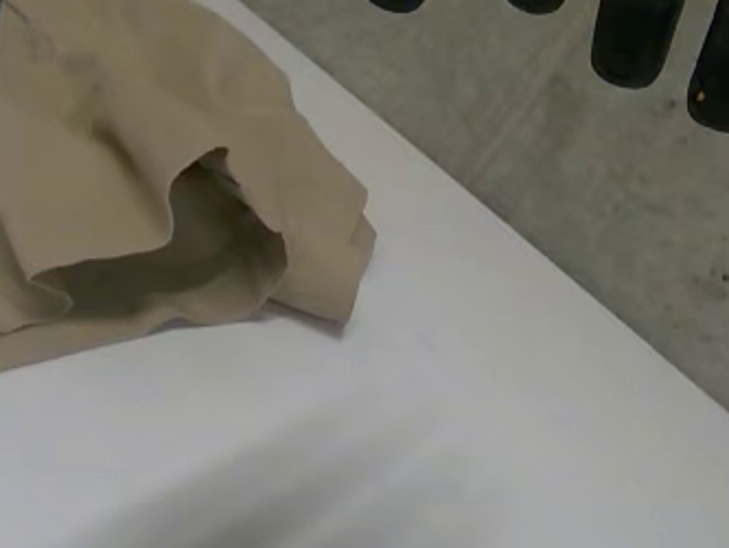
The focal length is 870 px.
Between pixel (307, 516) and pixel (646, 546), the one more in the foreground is pixel (307, 516).
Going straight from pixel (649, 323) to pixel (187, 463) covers 18.2 inches.
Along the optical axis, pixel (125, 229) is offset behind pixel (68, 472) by 1.8 inches.
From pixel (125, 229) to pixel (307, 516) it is 5.2 inches.
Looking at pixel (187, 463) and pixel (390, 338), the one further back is pixel (390, 338).
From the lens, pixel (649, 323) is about 26.8 inches away.
